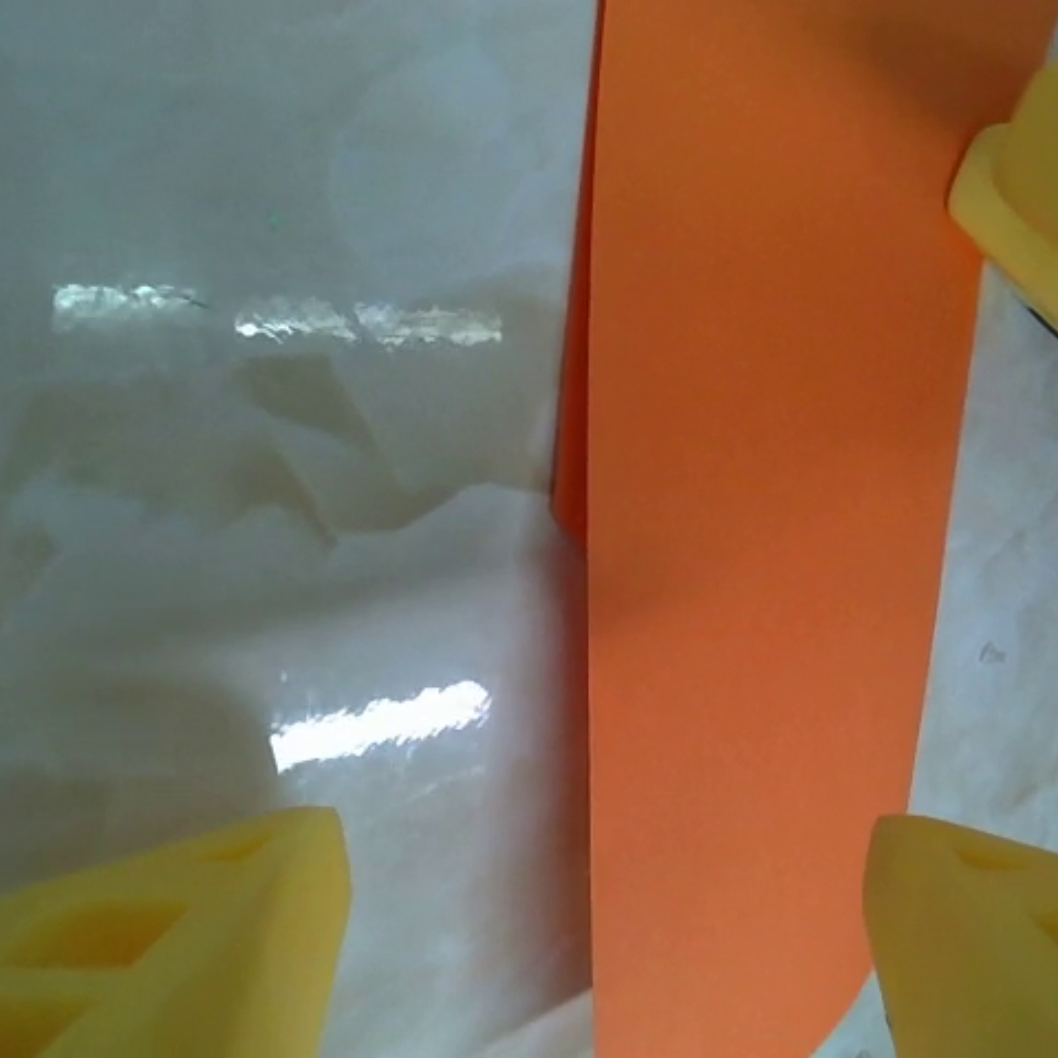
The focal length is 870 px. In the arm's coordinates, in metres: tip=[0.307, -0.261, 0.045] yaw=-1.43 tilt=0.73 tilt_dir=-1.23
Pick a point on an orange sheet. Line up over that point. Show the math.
Orange sheet: pixel (783, 276)
Going straight down, the gripper lands at: (459, 740)
Offset right in the image ≈ 0.057 m
Offset up in the image ≈ 0.058 m
Image right, in the arm's axes = (cos(yaw), sin(yaw)) = (cos(-1.43), sin(-1.43)) = (0.140, -0.990)
Image up, in the arm's axes = (-sin(yaw), cos(yaw)) = (0.990, 0.140)
Move = offset right * image right + offset up * image up = 0.057 * (0.140, -0.990) + 0.058 * (0.990, 0.140) = (0.065, -0.048) m
Target = tip + move = (0.307, -0.261) + (0.065, -0.048) = (0.372, -0.309) m
Length of the move = sqrt(0.065^2 + (-0.048)^2) = 0.081 m
Lined up before the move (within 0.02 m)? 0.081 >= 0.02, so no
